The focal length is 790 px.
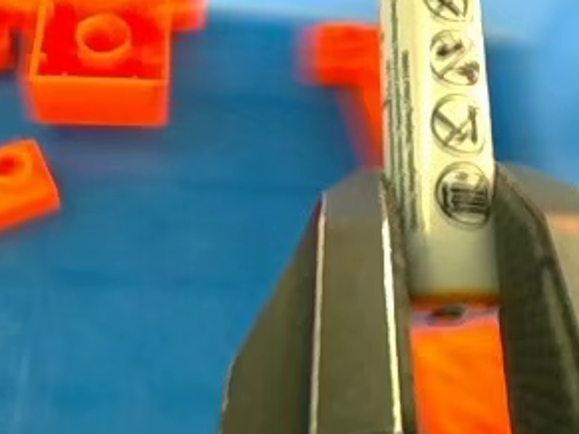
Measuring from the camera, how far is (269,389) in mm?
65

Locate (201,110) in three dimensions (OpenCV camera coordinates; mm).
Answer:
(-23, -28, 205)

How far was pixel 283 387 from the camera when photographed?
6.5 centimetres

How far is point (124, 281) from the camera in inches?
7.08

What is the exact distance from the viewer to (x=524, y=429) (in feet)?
0.246

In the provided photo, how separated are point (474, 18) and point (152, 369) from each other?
105 millimetres

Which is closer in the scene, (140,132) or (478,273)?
(478,273)

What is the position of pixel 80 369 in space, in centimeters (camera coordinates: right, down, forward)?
(-4.3, 3.1, 16.9)

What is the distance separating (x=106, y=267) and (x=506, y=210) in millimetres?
115

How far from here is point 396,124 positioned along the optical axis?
101 millimetres

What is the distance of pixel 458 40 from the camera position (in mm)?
102

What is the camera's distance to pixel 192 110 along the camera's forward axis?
0.670 ft

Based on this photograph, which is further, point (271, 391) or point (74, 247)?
point (74, 247)

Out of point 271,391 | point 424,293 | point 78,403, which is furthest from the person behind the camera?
point 78,403

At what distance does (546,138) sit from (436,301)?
118mm

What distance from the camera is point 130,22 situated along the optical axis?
19.7 cm

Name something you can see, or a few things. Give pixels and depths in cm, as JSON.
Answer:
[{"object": "battery", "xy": [436, 112], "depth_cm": 9.8}]

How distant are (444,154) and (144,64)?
117 millimetres
